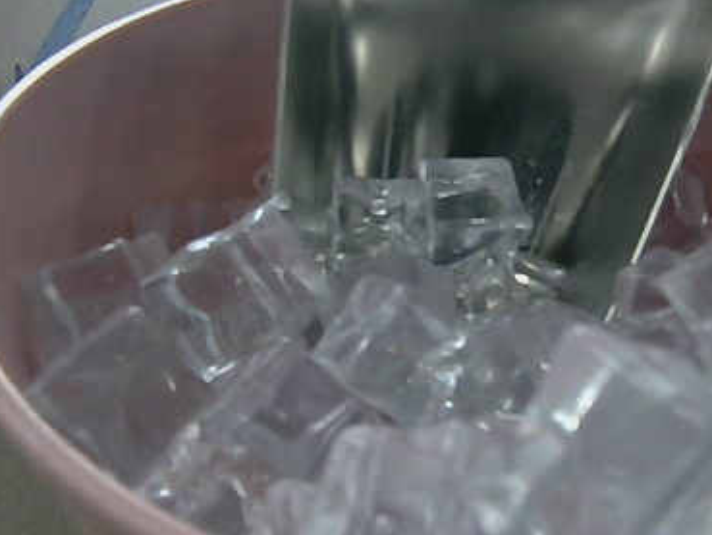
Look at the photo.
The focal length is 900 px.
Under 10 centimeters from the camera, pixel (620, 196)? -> no
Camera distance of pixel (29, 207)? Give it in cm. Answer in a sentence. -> From the viewpoint of this photo, pixel (29, 207) is 18.8 centimeters away.
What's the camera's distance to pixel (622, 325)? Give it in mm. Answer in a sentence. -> The depth of pixel (622, 325) is 188 millimeters.
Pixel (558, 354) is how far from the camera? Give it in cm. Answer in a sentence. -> The camera sees pixel (558, 354) at a depth of 16.9 centimeters.
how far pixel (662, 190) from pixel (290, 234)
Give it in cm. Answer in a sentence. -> The estimated distance from pixel (290, 234) to pixel (662, 190) is 8.7 centimeters.
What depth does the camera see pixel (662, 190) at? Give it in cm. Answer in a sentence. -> From the viewpoint of this photo, pixel (662, 190) is 20.6 centimeters away.
